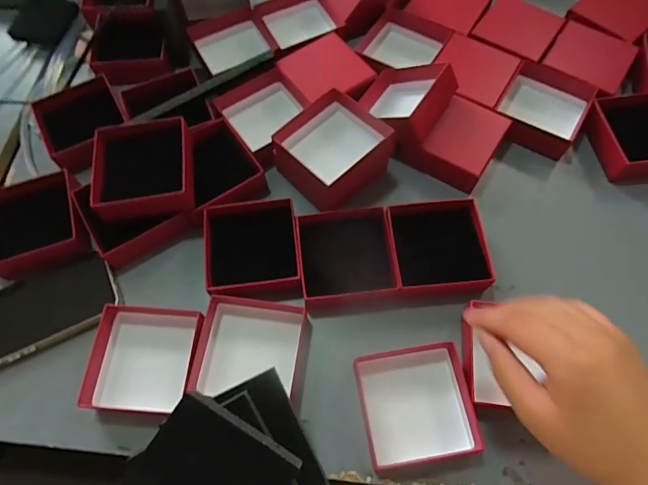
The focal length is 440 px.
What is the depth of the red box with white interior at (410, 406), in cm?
37.2
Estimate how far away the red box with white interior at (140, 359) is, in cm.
38.9
